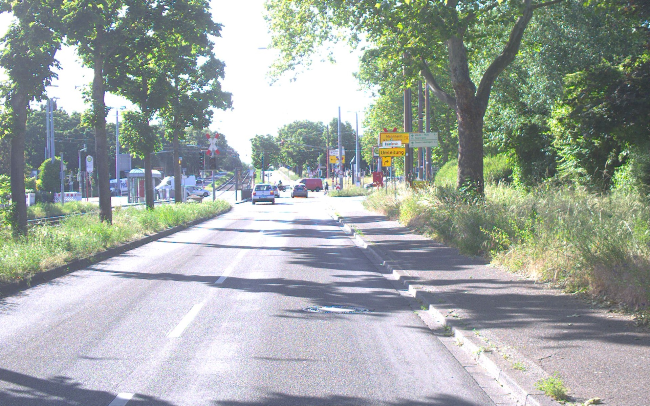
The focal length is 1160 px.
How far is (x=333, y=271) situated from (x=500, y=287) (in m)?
4.50

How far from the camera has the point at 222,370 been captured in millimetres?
9301

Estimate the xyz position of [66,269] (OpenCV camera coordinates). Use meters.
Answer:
(-4.23, 1.15, 19.17)

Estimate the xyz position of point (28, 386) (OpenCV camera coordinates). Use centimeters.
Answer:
(-218, 138, 861)

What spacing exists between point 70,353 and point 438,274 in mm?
8428

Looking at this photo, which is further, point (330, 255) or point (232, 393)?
point (330, 255)

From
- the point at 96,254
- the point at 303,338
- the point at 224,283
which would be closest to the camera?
the point at 303,338

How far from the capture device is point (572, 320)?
11.6 meters

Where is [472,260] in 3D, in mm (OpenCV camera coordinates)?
(2618, 1066, 20254)

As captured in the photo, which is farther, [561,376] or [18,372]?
[18,372]

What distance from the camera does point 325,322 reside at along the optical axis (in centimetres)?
1239

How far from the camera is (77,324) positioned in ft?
40.2

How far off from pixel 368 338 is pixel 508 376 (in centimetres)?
263

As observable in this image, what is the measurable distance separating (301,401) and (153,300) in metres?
7.06

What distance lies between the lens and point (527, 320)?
11807mm

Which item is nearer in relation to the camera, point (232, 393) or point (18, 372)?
point (232, 393)

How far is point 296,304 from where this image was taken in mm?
14127

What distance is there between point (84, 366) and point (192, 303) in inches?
180

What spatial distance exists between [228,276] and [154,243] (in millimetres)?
10335

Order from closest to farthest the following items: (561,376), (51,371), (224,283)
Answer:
1. (561,376)
2. (51,371)
3. (224,283)

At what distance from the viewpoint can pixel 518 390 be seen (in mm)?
8287

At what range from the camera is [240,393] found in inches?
330

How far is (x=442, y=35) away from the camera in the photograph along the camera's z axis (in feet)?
108
